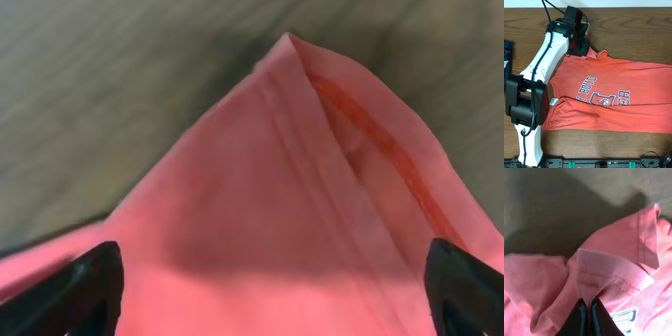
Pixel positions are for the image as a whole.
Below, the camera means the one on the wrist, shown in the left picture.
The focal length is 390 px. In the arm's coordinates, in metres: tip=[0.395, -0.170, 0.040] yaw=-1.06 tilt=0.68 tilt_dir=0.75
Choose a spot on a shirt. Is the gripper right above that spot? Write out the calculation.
Shirt: at (286, 193)
Spot straight below the gripper: (295, 256)
Gap right in the picture ≈ -0.003 m
Gap up in the picture ≈ 0.023 m
Picture right, in the arm's axes = (cos(yaw), sin(yaw)) = (cos(-1.06), sin(-1.06)) = (0.489, -0.872)
Picture up, in the arm's axes = (-sin(yaw), cos(yaw)) = (0.872, 0.489)
Move = gap right · picture right + gap up · picture up = -0.003 · (0.489, -0.872) + 0.023 · (0.872, 0.489) = (0.019, 0.014) m
Target = tip + move = (0.395, -0.170) + (0.019, 0.014) = (0.414, -0.156) m
Length of the move = √(0.019² + 0.014²) = 0.024 m
Lined up (within 0.02 m)? 0.024 ≥ 0.02, so no
